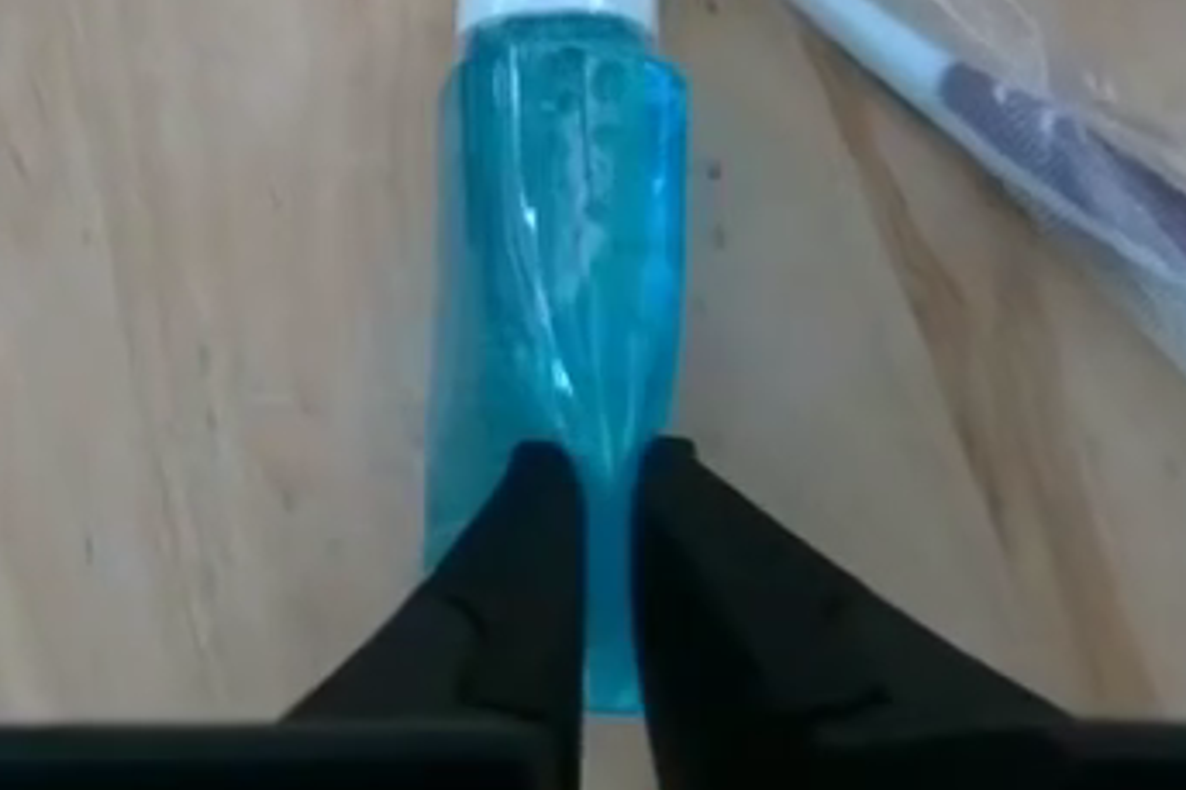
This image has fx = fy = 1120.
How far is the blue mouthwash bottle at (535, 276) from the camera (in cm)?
11.5
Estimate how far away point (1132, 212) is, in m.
0.12
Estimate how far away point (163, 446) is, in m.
0.13
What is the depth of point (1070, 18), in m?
0.12
